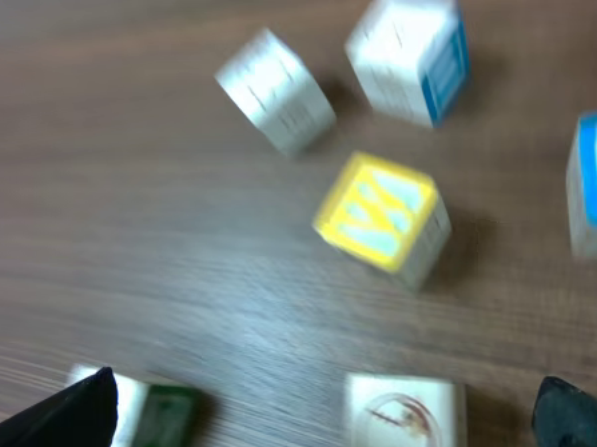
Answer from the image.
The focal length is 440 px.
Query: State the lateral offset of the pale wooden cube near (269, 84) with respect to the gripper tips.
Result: Left: 2.3 centimetres
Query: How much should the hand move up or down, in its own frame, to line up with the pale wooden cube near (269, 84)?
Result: Up: 5.6 centimetres
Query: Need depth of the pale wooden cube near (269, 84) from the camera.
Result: About 17.2 centimetres
